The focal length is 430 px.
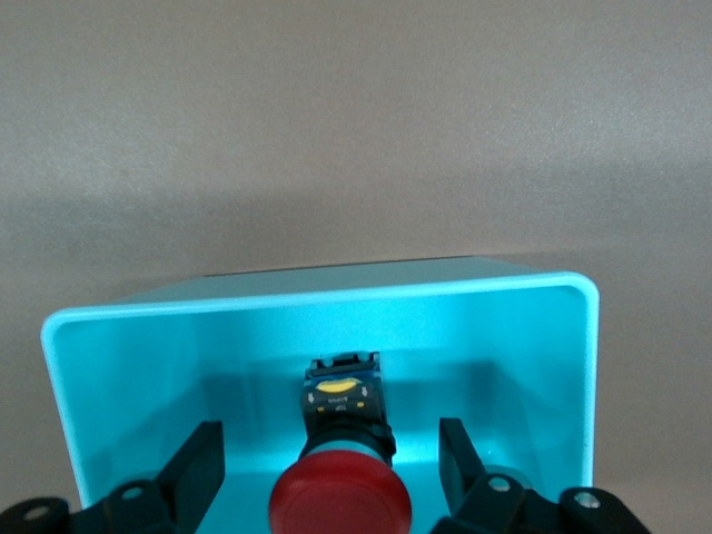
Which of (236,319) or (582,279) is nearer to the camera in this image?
(582,279)

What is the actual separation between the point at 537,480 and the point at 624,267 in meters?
0.094

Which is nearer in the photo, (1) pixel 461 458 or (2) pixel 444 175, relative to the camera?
(1) pixel 461 458

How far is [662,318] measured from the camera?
182 mm

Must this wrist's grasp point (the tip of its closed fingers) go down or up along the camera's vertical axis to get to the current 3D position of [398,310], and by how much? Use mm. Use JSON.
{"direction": "up", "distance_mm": 46}

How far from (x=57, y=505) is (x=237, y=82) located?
145 mm

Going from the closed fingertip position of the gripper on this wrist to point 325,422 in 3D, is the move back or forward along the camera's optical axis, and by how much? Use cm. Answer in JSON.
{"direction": "back", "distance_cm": 2.3}

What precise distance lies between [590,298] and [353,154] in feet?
0.334

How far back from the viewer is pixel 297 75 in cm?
16.5

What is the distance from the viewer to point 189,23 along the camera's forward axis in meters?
0.161

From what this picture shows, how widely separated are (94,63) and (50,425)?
0.157 meters

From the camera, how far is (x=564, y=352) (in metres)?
0.121

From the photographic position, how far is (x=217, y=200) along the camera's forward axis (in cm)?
17.4

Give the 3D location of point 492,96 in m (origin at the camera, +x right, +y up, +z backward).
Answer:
(0.051, 0.068, -0.165)

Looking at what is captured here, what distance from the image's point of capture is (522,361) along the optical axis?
0.154 metres

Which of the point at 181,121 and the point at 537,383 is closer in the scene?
the point at 537,383

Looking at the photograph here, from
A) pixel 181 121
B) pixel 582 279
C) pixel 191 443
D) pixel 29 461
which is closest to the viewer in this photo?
pixel 582 279

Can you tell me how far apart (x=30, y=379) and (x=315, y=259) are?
13.8 centimetres

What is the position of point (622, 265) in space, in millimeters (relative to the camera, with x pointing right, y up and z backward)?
(109, 3, -178)

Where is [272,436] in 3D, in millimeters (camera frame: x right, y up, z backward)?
(-39, -74, -194)

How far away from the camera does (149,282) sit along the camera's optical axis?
0.591 ft

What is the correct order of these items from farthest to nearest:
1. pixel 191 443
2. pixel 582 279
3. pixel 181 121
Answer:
pixel 181 121 > pixel 191 443 > pixel 582 279

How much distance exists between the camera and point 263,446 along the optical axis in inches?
7.66

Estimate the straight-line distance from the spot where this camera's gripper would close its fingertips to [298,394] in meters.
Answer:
0.031

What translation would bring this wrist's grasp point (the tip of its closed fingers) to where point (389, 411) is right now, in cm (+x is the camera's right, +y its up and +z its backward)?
(2.4, 0.1, -2.6)

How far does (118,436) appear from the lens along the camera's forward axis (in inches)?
5.20

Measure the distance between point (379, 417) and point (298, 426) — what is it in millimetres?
63
